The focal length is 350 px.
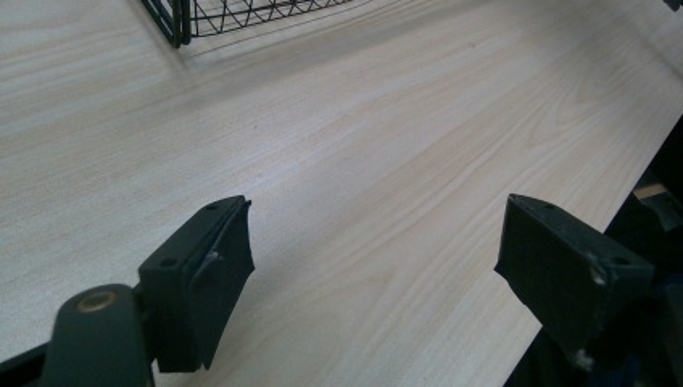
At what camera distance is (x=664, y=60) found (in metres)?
0.357

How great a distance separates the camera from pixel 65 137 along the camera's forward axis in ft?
0.436

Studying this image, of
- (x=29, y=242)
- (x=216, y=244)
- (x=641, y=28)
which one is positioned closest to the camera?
(x=216, y=244)

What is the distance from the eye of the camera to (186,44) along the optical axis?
0.162m

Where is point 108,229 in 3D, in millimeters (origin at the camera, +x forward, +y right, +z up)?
(127, -85, -13)

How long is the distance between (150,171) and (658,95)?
1.379 ft

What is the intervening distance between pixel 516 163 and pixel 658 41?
309 mm

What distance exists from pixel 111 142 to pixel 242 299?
0.081 metres

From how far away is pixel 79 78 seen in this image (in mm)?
143

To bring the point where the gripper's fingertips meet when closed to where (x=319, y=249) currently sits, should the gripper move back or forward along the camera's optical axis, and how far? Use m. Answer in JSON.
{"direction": "forward", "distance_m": 0.039}

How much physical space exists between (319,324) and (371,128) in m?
0.103

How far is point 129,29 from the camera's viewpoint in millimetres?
158

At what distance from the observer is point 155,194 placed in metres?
0.137

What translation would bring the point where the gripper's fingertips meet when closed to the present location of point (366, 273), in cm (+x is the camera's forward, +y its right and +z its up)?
(4.3, 0.1, -2.8)

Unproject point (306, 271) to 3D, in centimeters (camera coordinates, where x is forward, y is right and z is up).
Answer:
(14.7, -1.5, -3.3)

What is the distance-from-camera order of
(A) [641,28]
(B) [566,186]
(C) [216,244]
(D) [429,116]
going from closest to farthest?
(C) [216,244]
(D) [429,116]
(B) [566,186]
(A) [641,28]

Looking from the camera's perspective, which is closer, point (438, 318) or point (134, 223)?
point (134, 223)

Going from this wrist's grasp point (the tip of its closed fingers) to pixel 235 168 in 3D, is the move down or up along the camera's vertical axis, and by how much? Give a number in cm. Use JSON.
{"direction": "up", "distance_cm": 1.8}

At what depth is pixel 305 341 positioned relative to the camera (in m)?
0.137

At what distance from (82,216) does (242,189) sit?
5.8cm

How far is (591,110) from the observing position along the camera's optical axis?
0.272 metres

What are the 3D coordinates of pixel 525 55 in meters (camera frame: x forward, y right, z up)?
(0.269, 0.142, 0.107)

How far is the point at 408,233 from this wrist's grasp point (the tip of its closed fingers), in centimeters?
6.4

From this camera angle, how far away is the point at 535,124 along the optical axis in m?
0.240

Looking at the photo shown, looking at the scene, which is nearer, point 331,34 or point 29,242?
point 29,242

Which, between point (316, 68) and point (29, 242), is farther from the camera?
point (316, 68)

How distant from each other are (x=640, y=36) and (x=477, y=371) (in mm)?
401
